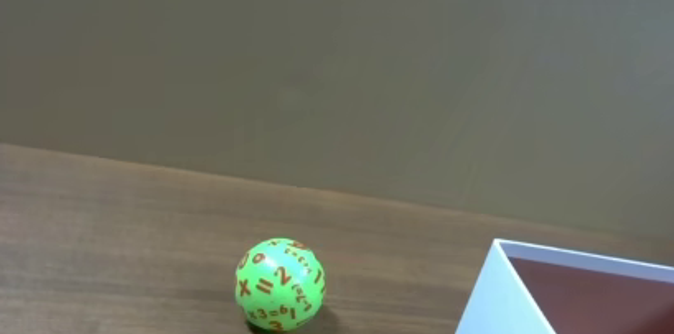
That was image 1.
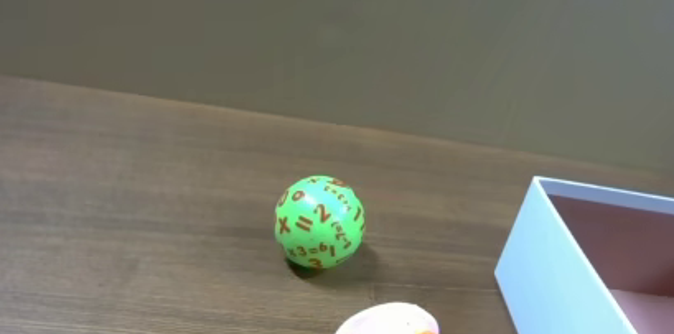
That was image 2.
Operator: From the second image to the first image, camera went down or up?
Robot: up
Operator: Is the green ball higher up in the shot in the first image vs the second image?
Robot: no
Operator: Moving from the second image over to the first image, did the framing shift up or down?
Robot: up
